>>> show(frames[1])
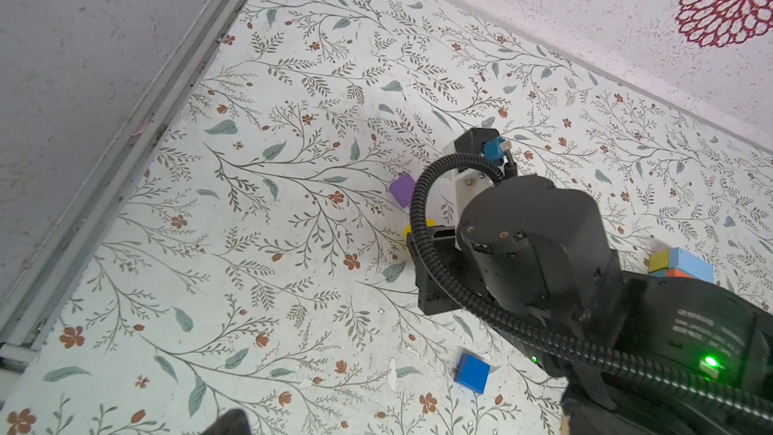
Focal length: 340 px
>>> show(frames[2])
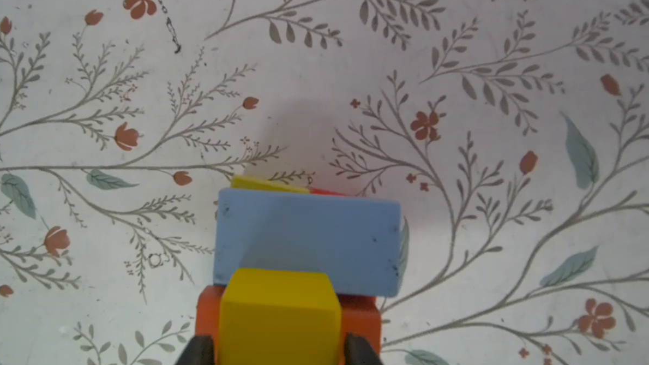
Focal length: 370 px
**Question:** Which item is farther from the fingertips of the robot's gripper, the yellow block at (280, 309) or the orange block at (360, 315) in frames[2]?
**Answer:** orange block

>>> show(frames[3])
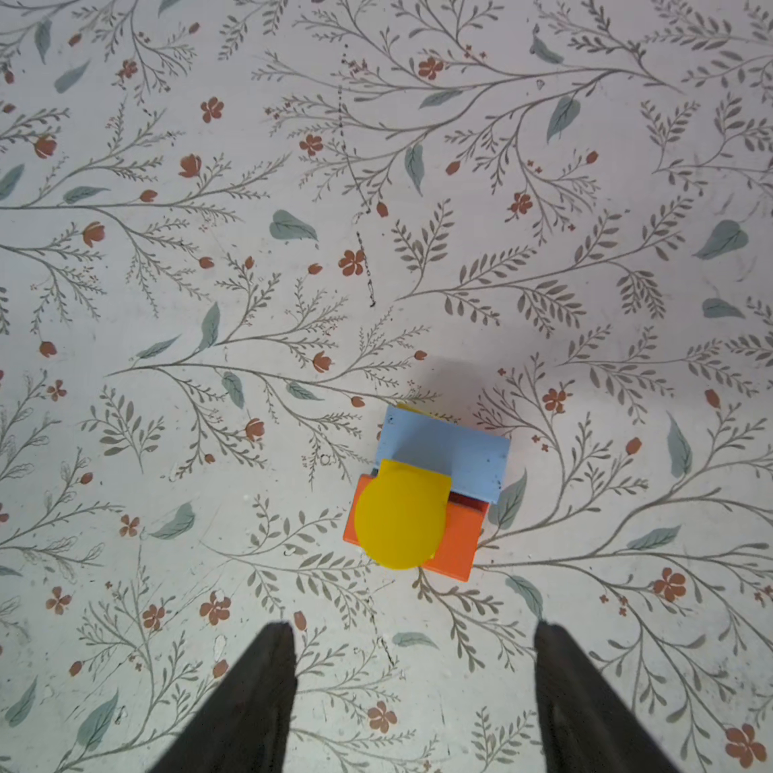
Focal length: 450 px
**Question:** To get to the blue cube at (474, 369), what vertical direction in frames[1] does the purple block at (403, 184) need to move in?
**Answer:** down

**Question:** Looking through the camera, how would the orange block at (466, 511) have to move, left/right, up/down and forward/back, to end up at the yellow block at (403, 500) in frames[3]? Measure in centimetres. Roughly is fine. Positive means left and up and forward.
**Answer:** (3, 2, -6)

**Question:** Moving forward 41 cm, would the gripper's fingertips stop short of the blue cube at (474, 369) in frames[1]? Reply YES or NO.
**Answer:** NO

